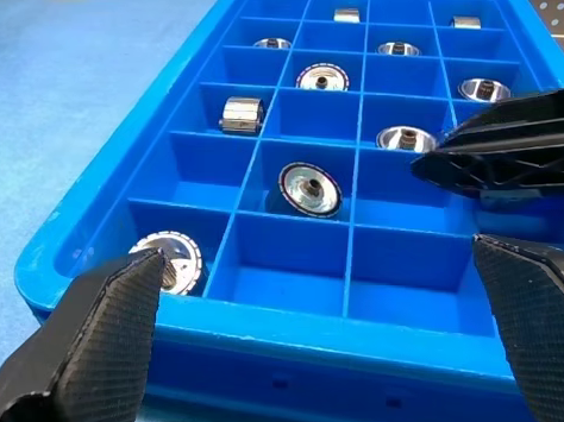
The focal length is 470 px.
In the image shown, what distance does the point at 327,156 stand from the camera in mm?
238

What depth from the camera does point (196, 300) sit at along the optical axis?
14.3cm

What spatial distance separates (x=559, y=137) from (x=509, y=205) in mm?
46

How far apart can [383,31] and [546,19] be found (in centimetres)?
18.6

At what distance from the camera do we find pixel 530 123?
18.1 cm

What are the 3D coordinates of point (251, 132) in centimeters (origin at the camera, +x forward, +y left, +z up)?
(26.2, 1.7, 4.5)

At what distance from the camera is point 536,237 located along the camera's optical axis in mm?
215

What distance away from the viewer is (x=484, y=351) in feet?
0.431

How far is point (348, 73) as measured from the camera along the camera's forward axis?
0.310 meters

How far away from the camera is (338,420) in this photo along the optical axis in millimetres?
161

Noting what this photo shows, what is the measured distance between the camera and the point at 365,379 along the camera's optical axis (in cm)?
14.5

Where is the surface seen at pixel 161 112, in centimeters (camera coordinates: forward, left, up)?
(23.4, 6.1, 5.0)

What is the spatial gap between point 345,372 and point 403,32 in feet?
0.911

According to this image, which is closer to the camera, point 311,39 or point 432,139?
point 432,139

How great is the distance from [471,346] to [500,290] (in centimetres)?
4.4

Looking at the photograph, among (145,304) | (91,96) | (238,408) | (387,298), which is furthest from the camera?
(91,96)

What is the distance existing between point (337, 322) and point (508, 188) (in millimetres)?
103

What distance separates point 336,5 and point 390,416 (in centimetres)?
32.3

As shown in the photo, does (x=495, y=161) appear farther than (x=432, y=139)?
No

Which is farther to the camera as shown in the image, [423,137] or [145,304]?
[423,137]

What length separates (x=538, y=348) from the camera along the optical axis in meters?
0.080

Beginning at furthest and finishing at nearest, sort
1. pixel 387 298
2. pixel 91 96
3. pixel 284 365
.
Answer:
pixel 91 96
pixel 387 298
pixel 284 365

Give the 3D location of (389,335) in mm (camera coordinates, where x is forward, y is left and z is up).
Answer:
(134, -31, -35)
